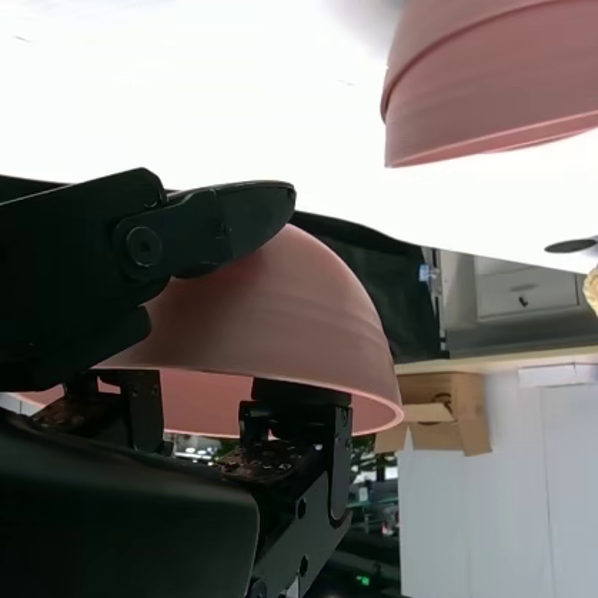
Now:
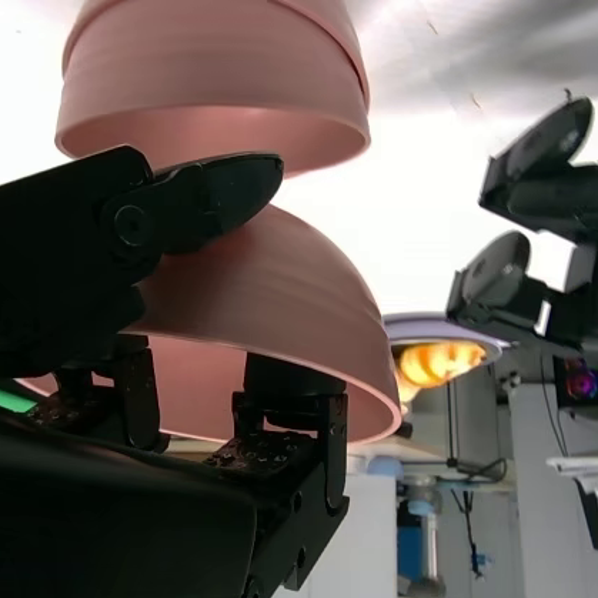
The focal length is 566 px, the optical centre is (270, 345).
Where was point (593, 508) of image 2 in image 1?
out of view
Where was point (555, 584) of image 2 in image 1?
out of view
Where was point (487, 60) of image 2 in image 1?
out of view
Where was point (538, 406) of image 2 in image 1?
out of view
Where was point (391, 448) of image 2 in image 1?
out of view
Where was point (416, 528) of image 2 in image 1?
out of view
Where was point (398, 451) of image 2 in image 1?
out of view
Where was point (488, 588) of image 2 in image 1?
out of view
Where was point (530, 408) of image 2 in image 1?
out of view
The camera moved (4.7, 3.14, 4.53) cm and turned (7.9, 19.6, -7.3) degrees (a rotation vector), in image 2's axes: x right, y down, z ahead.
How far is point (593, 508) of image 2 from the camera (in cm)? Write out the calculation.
Match in image 1: out of view, so can't triangulate
Depth by eye ≈ 182.3 cm
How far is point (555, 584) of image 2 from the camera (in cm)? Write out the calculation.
Match in image 1: out of view, so can't triangulate
Depth by eye ≈ 193.4 cm
